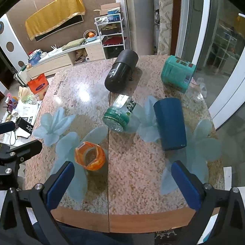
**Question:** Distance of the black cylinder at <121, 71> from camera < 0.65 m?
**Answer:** yes

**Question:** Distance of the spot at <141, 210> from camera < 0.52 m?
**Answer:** yes

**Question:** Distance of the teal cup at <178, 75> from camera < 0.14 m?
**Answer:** no

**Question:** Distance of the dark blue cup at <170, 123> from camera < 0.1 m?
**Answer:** no

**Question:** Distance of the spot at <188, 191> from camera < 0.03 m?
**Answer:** no

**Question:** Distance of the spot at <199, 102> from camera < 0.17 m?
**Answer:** no

